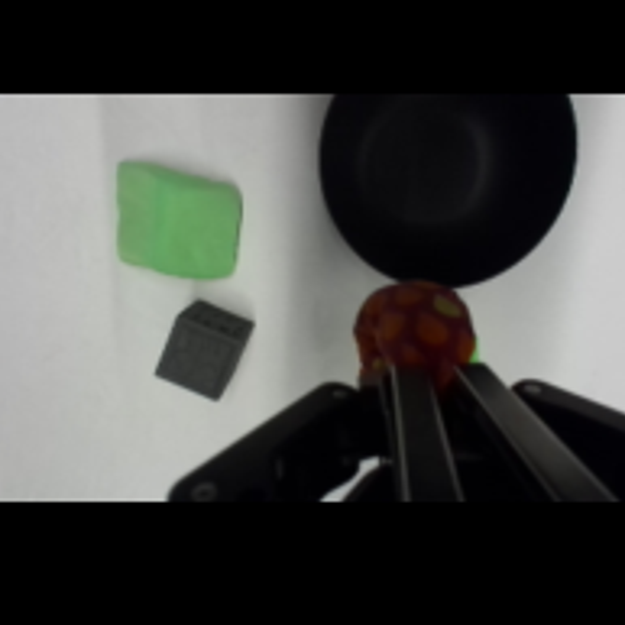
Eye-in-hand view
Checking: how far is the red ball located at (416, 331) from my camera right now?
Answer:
12.8 centimeters
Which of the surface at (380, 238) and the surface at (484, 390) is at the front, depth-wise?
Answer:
the surface at (484, 390)
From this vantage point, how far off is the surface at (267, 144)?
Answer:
32.2 centimeters
